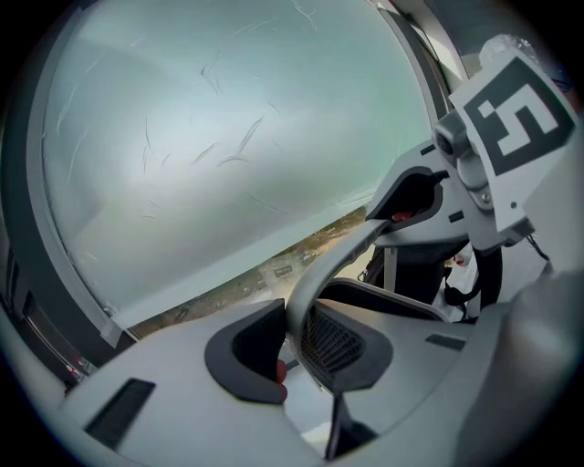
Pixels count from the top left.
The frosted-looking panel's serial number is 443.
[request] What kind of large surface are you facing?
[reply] a pale, frosted-looking panel in a dark frame
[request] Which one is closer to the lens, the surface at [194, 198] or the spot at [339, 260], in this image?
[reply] The spot at [339, 260].
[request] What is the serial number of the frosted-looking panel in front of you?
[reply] 443
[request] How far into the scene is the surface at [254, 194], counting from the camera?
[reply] 239 mm.
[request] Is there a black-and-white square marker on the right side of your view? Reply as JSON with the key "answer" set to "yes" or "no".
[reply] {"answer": "yes"}
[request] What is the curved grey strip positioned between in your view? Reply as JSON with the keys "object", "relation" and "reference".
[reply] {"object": "curved grey strip", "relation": "between", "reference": "the gripper's black-padded jaws"}
